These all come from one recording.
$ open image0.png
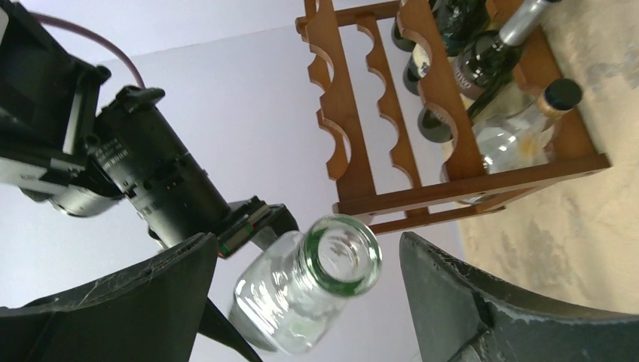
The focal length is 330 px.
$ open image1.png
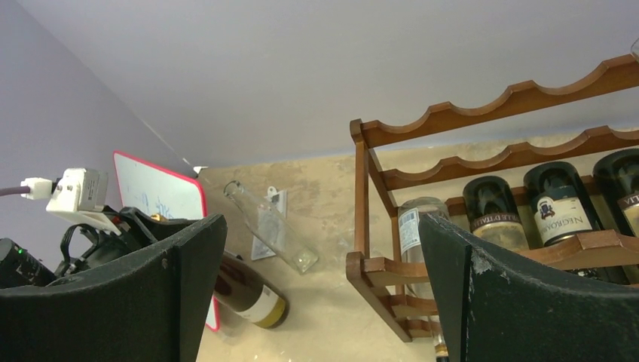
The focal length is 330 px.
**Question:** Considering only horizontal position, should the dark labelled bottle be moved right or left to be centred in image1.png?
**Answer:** left

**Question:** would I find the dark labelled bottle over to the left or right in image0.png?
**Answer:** right

